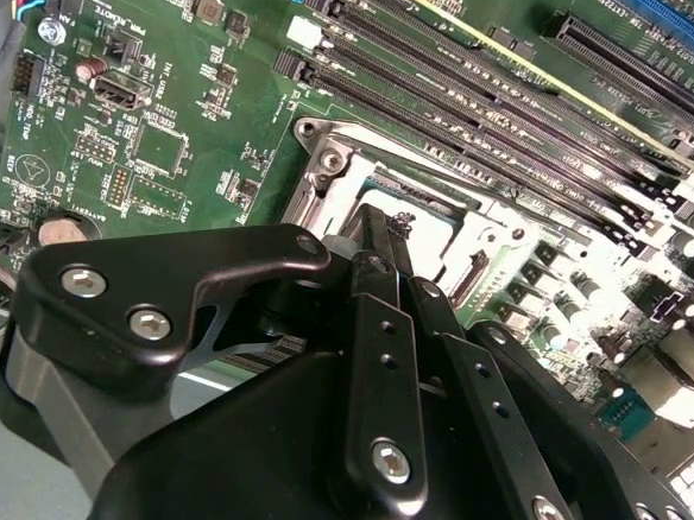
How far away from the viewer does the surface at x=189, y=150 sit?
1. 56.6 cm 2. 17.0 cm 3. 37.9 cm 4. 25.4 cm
2
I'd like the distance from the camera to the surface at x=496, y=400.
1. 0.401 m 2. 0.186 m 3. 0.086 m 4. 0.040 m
3
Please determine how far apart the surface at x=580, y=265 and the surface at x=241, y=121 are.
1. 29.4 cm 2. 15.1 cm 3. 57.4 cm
2
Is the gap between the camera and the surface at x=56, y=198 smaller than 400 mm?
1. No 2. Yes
2
